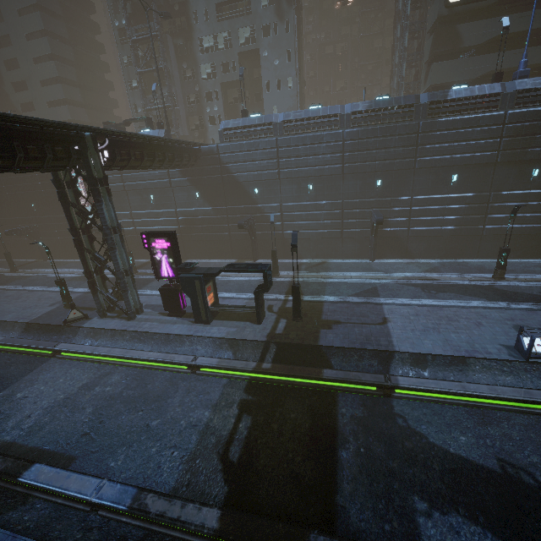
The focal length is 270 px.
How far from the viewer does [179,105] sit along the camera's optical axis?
127ft

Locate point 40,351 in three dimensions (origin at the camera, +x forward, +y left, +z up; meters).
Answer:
(18.00, 15.33, -5.37)

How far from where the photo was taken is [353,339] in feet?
49.5

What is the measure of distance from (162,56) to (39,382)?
3986 centimetres

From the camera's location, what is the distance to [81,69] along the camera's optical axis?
4766 centimetres

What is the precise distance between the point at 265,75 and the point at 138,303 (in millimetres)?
33809

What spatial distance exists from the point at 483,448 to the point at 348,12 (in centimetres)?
6959

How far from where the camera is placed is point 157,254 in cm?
1781

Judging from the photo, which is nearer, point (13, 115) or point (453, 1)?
point (13, 115)

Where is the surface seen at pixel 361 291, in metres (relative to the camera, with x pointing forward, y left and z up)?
(20.64, -6.93, -1.58)

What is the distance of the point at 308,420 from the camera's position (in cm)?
1173

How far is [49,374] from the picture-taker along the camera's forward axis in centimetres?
1606

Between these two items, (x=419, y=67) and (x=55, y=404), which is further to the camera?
(x=419, y=67)

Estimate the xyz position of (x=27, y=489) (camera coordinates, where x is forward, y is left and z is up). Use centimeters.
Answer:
(977, 878, -790)

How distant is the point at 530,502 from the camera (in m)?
8.39

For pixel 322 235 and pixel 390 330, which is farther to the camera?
pixel 322 235

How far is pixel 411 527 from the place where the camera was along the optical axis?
806cm

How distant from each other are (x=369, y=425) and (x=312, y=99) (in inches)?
2447

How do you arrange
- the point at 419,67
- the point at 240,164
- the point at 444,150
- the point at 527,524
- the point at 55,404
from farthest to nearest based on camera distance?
the point at 419,67 > the point at 240,164 > the point at 444,150 > the point at 55,404 > the point at 527,524

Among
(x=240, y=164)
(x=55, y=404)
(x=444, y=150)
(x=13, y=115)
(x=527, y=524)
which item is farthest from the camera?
(x=240, y=164)

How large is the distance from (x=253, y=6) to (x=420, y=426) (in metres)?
45.9

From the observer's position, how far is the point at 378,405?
12.2m

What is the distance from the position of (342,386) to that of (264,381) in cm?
393
